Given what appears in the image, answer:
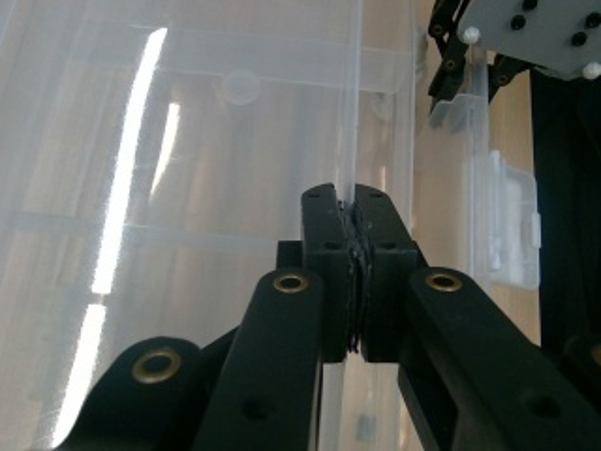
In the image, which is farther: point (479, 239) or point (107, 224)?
point (107, 224)

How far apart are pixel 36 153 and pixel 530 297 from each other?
0.32 metres

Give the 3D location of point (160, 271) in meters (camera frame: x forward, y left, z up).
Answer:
(0.211, 0.072, -0.024)

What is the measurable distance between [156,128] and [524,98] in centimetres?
28.1

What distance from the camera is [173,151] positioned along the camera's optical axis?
8.99 inches

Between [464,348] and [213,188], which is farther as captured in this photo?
[213,188]

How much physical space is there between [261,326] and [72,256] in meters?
0.18

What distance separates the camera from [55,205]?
21.6 cm

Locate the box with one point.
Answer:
(352, 113)

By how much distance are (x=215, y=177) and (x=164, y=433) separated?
18.5 cm

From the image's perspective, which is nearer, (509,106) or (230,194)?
(230,194)

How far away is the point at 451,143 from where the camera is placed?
0.23 metres

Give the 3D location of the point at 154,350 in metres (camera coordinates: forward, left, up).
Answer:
(0.064, 0.023, -0.020)

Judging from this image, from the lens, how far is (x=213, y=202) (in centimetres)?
22.2

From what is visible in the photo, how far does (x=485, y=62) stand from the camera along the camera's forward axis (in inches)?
8.47

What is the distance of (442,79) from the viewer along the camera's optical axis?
0.23 m

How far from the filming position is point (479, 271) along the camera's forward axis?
0.19m

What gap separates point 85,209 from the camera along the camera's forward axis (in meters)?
0.22
